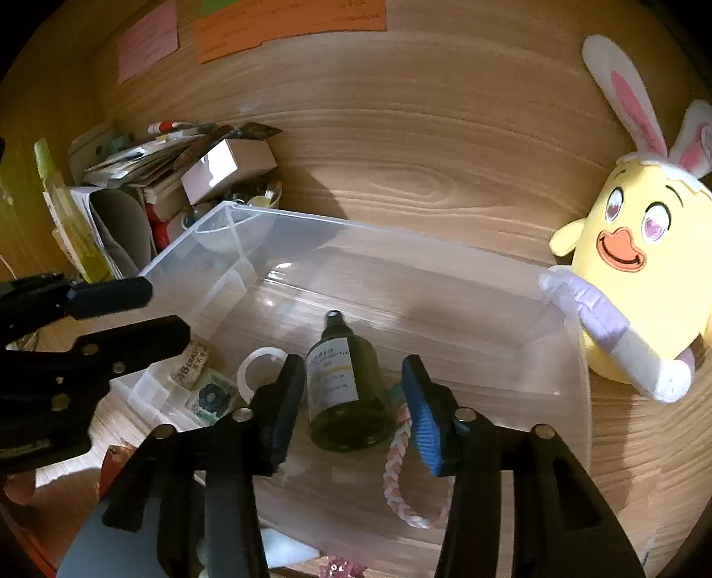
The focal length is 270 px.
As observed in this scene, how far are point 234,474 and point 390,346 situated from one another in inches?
5.99

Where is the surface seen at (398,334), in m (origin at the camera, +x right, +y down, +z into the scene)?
(0.035, 0.029, 0.200)

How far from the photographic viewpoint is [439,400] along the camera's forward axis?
83 millimetres

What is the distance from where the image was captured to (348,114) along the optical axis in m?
0.21

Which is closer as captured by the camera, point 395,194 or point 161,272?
point 161,272

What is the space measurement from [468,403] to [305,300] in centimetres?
14.8

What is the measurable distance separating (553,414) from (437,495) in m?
0.10

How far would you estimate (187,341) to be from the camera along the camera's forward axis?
4.07 inches

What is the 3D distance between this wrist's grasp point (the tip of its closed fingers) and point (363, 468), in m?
0.06

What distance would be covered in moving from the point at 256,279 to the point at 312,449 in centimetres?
15.8

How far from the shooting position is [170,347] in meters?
0.10

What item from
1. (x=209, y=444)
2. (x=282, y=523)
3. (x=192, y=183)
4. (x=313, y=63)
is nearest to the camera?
(x=209, y=444)

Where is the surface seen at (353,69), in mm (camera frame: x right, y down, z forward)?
(2, -195, 178)

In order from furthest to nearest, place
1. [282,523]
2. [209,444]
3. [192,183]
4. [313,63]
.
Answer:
[192,183], [313,63], [282,523], [209,444]

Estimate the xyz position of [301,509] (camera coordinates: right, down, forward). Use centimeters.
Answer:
(-2.7, 12.0, 11.7)

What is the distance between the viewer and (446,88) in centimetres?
16.9

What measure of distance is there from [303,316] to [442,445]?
16.4 centimetres

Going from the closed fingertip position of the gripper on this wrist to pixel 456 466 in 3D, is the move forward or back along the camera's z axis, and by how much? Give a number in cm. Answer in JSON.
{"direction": "back", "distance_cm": 6.9}

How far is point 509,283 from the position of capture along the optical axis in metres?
0.15

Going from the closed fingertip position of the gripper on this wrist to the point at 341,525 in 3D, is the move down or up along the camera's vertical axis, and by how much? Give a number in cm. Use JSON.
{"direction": "down", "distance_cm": 8.9}

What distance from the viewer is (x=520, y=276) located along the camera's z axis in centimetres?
14.5

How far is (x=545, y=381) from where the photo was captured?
155 millimetres

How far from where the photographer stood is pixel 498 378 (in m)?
0.17

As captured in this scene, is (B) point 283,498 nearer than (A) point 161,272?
Yes

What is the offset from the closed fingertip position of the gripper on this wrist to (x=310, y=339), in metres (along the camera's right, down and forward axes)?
(-0.031, -0.004, 0.071)

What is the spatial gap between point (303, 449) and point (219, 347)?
0.10 metres
